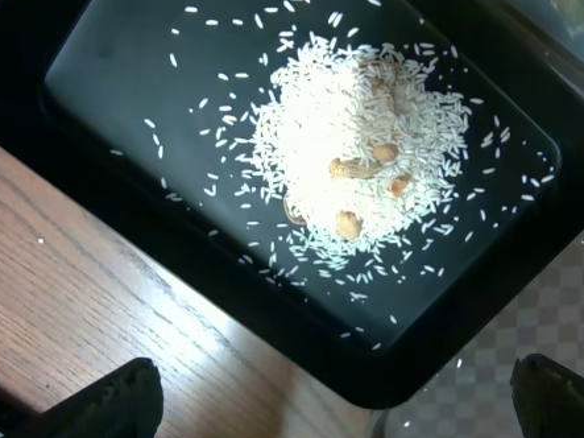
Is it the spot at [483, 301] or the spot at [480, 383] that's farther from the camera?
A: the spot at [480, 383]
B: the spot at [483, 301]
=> A
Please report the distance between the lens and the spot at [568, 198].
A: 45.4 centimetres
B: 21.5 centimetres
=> B
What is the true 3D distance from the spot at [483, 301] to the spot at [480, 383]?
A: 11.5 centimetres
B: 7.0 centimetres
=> B
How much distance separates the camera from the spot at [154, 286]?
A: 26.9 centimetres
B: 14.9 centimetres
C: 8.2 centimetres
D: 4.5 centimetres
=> A
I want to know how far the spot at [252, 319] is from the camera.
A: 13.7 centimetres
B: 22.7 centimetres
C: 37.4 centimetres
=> B
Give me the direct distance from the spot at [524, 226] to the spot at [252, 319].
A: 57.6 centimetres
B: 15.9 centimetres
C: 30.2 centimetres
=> B
